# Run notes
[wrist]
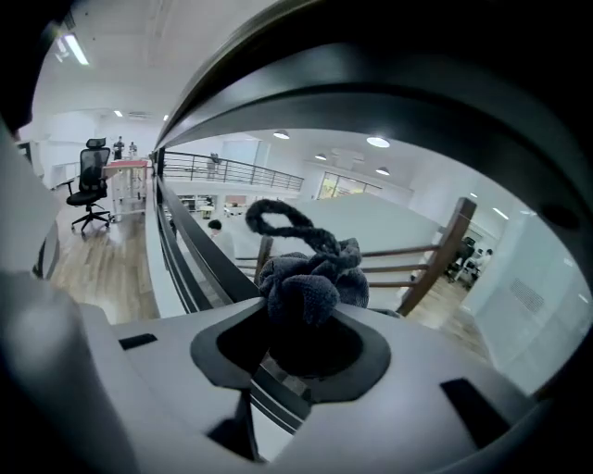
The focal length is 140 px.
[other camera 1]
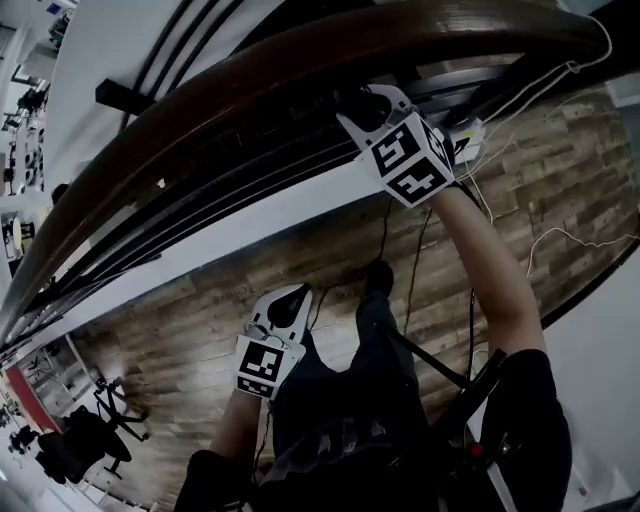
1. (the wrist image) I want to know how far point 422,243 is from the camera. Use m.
About 1.0 m
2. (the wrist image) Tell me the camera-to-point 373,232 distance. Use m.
About 1.3 m
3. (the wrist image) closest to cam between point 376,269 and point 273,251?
Point 376,269
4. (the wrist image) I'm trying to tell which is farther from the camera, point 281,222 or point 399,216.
Point 281,222
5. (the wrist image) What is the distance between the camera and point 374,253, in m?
About 1.3 m
